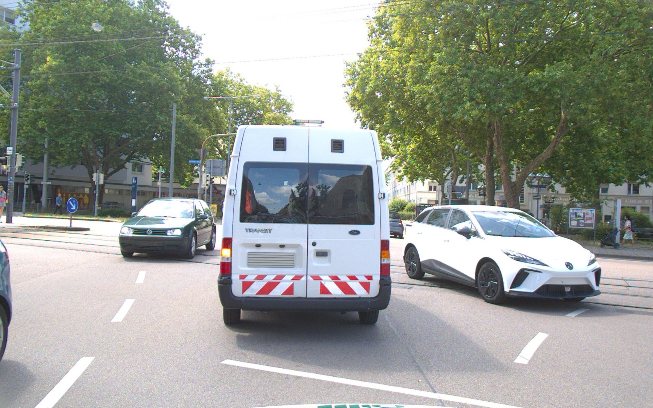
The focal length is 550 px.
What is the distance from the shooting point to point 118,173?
72921 mm

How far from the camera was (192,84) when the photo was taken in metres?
54.2

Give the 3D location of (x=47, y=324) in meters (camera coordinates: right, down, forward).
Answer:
(-3.35, 1.39, 6.46)

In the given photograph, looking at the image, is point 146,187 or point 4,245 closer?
point 4,245

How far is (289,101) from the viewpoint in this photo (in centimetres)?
7908

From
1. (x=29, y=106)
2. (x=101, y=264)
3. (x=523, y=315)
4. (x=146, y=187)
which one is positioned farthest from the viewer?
(x=146, y=187)

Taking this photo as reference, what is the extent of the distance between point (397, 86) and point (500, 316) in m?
25.5

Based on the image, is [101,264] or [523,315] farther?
[101,264]

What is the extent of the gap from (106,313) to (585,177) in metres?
37.2

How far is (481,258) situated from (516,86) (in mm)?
27063

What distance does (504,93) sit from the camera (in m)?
27.9

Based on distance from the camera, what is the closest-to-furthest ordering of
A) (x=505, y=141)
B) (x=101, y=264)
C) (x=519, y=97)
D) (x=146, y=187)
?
(x=101, y=264) → (x=519, y=97) → (x=505, y=141) → (x=146, y=187)

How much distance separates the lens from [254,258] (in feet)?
19.0

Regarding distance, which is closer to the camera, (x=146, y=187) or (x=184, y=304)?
(x=184, y=304)

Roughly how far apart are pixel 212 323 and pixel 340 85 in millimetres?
29157

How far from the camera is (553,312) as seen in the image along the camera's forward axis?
8137mm

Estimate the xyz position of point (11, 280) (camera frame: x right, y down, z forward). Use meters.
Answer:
(-2.75, 0.65, 4.71)

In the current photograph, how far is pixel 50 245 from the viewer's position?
15894 millimetres

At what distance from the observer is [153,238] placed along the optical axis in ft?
42.7

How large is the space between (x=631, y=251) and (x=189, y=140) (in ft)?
122

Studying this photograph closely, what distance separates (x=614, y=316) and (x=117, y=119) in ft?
155

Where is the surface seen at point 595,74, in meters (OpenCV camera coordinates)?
(13.43, -6.12, 27.96)

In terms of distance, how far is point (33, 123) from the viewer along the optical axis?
148 ft
